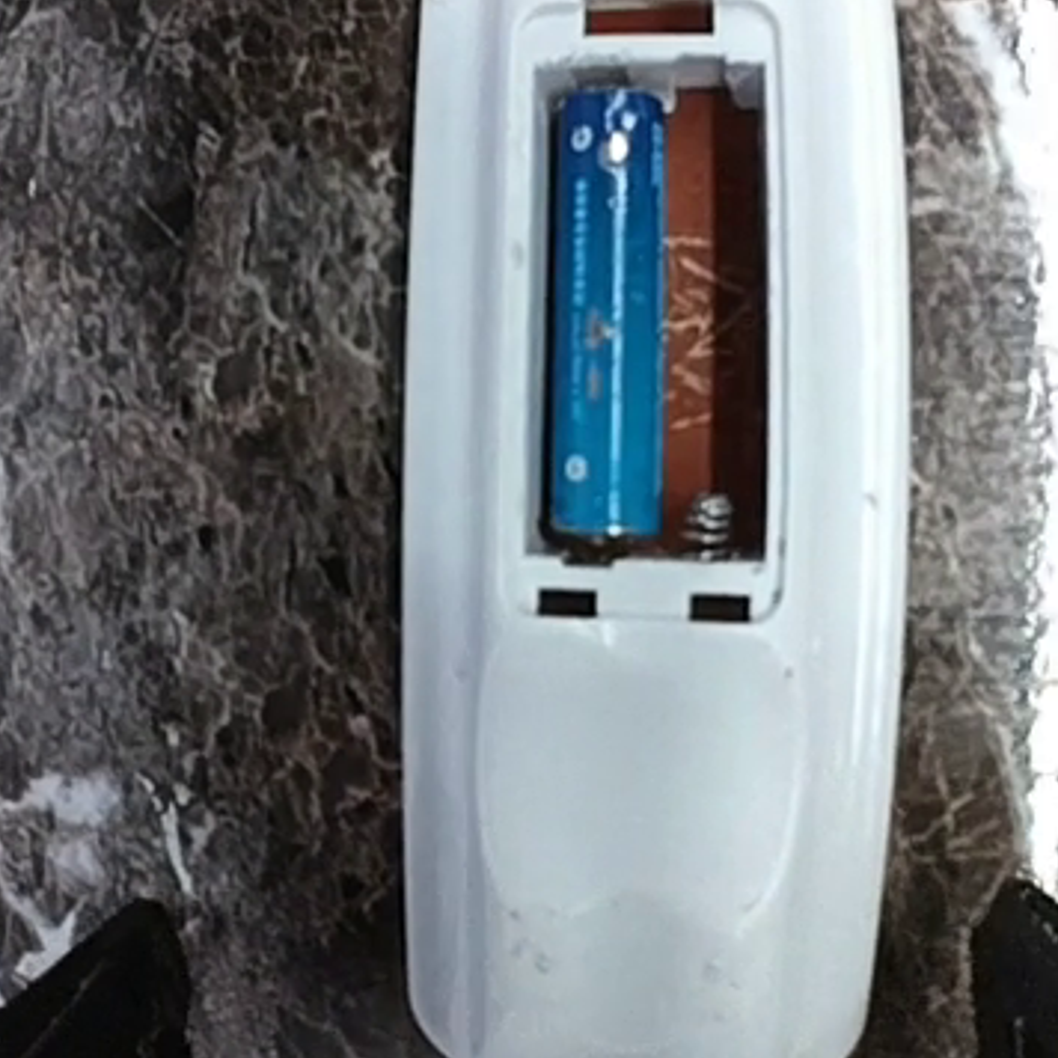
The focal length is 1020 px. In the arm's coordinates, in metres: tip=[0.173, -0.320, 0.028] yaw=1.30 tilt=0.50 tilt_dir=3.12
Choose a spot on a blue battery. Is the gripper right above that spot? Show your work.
Blue battery: pixel (607, 194)
Where the gripper would land: (584, 960)
Offset right in the picture: about 0.004 m
Offset up in the picture: about 0.075 m
Picture right, in the arm's axes = (cos(yaw), sin(yaw)) = (cos(1.30), sin(1.30)) = (0.267, 0.964)
Picture up, in the arm's axes = (-sin(yaw), cos(yaw)) = (-0.964, 0.267)
Move = offset right * picture right + offset up * picture up = 0.004 * (0.267, 0.964) + 0.075 * (-0.964, 0.267) = (-0.071, 0.024) m
New position = tip + move = (0.173, -0.320) + (-0.071, 0.024) = (0.102, -0.296) m
Distance to move = sqrt((-0.071)^2 + 0.024^2) = 0.075 m
Lined up (within 0.02 m)? 0.075 >= 0.02, so no
